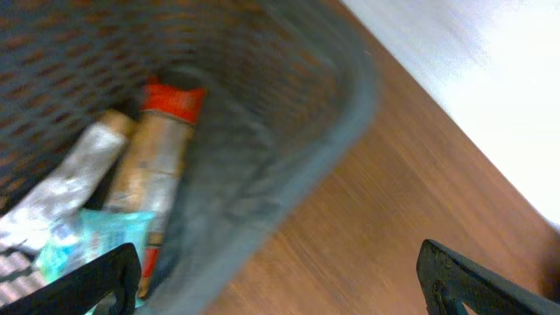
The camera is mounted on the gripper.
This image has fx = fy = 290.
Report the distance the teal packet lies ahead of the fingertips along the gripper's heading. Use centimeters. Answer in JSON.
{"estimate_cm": 19.6}
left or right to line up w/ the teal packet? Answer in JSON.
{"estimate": "left"}
